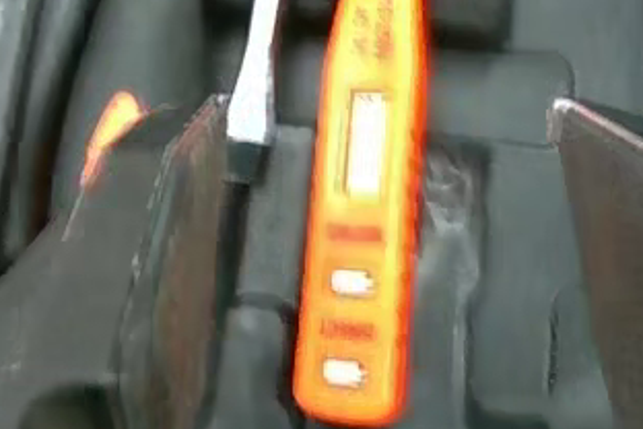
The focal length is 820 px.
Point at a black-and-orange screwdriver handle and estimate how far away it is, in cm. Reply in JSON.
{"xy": [355, 314], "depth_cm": 14.1}
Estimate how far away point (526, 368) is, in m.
0.144
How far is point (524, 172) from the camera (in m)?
0.152
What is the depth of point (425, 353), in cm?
14.5
